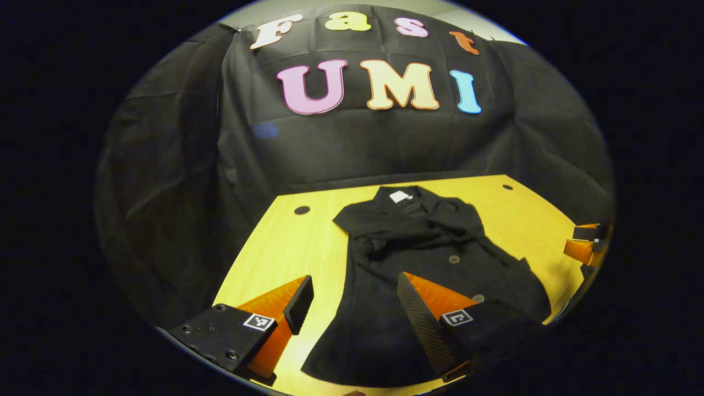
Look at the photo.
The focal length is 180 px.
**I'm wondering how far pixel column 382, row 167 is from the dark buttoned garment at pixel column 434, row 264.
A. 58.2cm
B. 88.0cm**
A

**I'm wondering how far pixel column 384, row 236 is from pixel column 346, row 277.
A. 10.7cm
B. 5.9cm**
A

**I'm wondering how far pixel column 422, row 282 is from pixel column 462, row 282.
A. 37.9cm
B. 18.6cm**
B

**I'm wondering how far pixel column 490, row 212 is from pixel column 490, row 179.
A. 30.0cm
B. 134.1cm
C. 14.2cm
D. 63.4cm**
A

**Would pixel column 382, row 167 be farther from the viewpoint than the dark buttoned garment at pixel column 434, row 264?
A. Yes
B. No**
A

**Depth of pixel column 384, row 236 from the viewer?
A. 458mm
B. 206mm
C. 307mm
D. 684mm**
C

